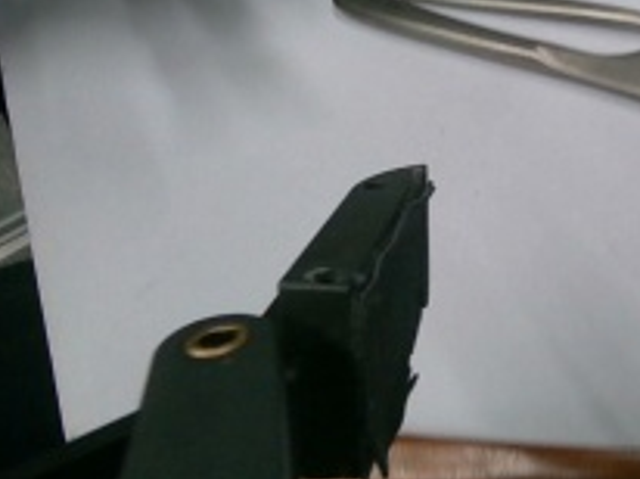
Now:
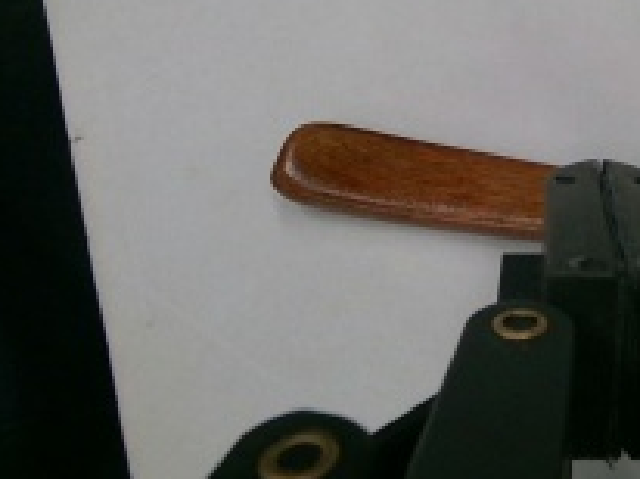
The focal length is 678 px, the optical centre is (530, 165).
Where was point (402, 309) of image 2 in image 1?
out of view
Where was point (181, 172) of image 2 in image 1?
hidden
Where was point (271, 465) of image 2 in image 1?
on the gripper
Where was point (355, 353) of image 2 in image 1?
out of view
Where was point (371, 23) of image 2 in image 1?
hidden
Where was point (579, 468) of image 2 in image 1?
out of view
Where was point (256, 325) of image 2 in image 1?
out of view
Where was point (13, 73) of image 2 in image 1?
[7, 352]
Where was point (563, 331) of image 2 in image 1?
on the gripper
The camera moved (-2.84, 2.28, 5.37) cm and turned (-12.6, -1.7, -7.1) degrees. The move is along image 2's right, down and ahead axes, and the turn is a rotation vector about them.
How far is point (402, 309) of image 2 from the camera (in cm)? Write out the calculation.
In image 1: out of view, so can't triangulate
Depth by eye: about 11.5 cm
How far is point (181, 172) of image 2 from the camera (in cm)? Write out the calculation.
In image 1: hidden, so can't triangulate
Depth by eye: about 13.6 cm
